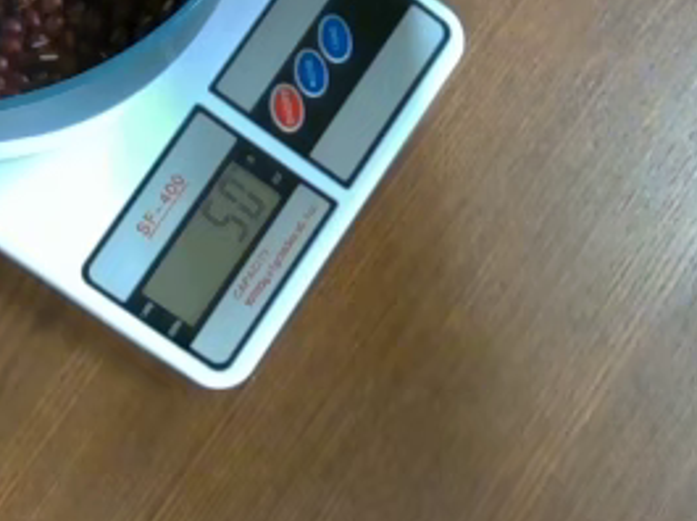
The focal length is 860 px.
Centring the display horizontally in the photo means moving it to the right.
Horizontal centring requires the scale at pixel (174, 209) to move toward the right.
